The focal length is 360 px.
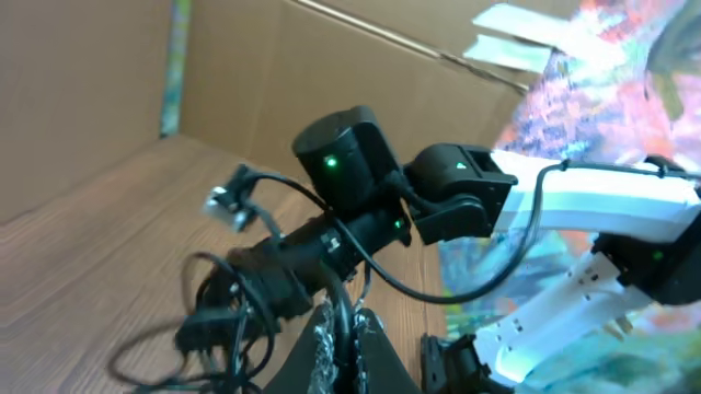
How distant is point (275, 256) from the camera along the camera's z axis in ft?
0.893

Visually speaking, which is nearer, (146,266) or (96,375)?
(96,375)

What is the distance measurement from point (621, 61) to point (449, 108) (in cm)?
37.5

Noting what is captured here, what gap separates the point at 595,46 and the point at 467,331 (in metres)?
0.866

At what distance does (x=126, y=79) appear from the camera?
74.6 centimetres

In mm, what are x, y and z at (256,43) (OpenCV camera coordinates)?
(-230, -374, 860)

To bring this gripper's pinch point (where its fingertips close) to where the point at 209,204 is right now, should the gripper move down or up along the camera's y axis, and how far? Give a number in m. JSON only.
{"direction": "up", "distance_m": 0.028}

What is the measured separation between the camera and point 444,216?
27.6 cm

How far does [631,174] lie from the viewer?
0.324 metres

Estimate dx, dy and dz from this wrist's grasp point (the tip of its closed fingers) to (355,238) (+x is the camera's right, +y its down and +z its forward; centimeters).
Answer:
(0.4, 0.0, 20.2)

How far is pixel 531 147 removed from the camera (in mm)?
892

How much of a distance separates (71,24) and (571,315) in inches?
32.66

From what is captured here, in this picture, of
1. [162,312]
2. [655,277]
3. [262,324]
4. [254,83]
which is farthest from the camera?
[254,83]

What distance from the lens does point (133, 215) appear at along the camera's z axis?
69.5 centimetres

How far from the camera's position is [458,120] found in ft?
2.869

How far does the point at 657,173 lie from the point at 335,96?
68.8 centimetres

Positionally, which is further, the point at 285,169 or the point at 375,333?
the point at 285,169

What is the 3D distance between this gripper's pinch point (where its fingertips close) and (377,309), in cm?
64.2

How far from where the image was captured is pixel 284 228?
816mm

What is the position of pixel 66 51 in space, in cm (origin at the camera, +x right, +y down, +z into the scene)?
(-46.9, -24.0, 57.9)

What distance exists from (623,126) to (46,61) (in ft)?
3.807

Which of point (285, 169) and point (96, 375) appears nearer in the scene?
point (96, 375)

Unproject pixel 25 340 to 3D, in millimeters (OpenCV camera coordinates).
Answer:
(-420, 185, 455)

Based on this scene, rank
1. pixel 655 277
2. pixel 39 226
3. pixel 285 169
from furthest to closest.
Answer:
pixel 285 169, pixel 39 226, pixel 655 277

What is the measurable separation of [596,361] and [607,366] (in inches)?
1.71

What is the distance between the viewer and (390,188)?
282 mm

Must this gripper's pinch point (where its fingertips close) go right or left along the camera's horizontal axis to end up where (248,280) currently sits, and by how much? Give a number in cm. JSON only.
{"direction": "left", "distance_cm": 7.6}
